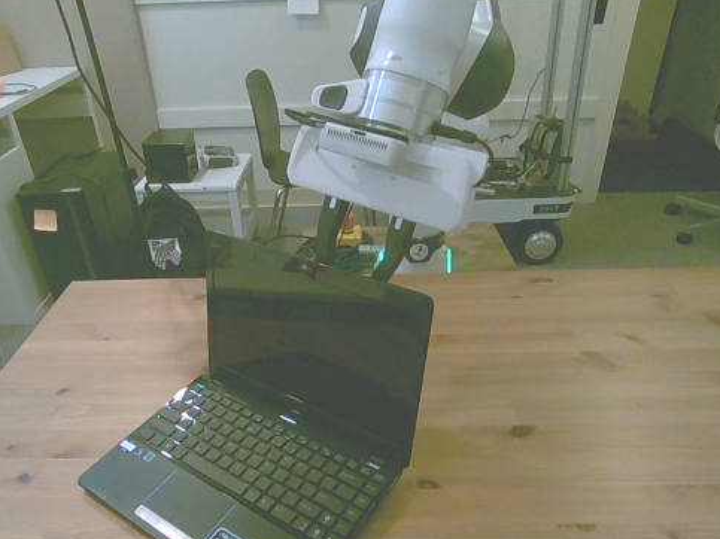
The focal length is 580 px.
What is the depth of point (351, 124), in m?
0.57
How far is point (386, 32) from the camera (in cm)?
54.0
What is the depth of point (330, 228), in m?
0.61
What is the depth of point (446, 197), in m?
0.54
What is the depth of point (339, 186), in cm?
59.3
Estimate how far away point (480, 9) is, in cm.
66.9
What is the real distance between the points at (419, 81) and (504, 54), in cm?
14.7
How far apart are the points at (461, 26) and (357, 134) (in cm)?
13.5
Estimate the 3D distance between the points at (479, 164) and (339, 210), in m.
0.15
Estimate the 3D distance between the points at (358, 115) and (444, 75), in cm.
8.8
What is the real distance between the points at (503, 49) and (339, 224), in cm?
25.4
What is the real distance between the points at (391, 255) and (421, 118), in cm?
13.2
